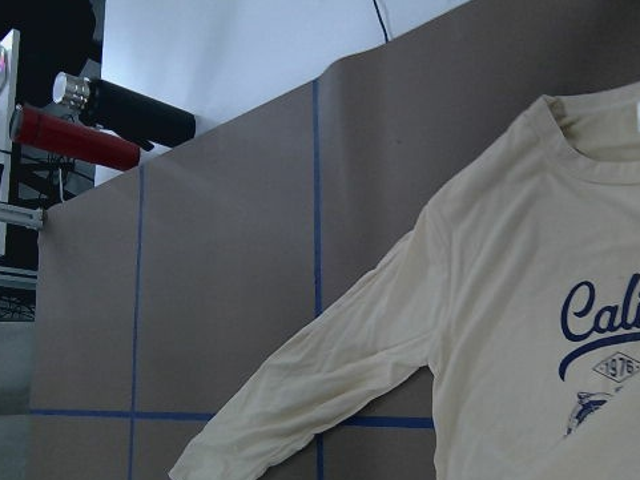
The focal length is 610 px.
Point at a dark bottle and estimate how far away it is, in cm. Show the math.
Pixel: (139, 117)
Edge pixels: (115, 131), (131, 90)
Apparent size = sqrt((131 - 115)**2 + (131 - 90)**2) = 44 px
True size ~ 7.1 cm
Depth = focal length * true size / apparent size = 610 * 7.1 / 44 = 98.4 cm
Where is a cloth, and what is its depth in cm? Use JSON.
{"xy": [576, 289], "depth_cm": 49.3}
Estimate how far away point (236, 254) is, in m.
0.809
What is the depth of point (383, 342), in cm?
62.1
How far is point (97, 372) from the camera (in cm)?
102.9
